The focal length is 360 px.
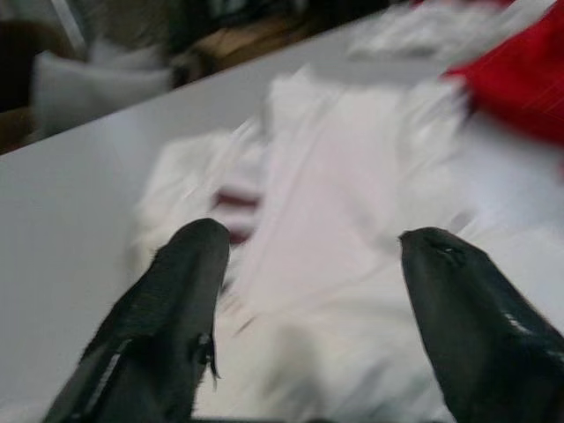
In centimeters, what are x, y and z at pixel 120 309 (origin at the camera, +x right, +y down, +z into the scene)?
(-3.0, 1.8, 6.4)

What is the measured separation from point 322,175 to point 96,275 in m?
0.18

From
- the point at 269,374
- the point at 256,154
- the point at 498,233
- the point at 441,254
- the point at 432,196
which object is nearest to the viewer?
the point at 441,254

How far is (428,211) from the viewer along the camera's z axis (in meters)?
0.24

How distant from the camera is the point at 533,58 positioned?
30.5cm

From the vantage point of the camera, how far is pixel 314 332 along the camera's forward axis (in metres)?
0.16

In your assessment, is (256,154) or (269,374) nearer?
(269,374)

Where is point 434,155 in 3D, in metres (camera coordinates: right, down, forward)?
(0.123, -0.046, 0.294)

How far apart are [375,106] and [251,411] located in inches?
12.76

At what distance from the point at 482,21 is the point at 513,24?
2.06 inches

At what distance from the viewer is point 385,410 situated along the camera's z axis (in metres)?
0.15

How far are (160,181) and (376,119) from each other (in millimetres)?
213

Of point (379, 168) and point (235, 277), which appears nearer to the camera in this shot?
point (235, 277)

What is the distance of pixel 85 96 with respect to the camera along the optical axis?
3.031ft

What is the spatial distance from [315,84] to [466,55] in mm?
200

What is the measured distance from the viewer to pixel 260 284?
204 millimetres

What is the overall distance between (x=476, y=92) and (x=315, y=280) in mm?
248

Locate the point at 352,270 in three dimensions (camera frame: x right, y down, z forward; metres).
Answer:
(0.039, 0.034, 0.205)

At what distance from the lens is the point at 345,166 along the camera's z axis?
293 millimetres

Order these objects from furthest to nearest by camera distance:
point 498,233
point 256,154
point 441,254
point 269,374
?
1. point 256,154
2. point 498,233
3. point 269,374
4. point 441,254

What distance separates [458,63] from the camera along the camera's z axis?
45.3cm

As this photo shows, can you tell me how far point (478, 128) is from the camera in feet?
1.08

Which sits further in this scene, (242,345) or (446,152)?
(446,152)
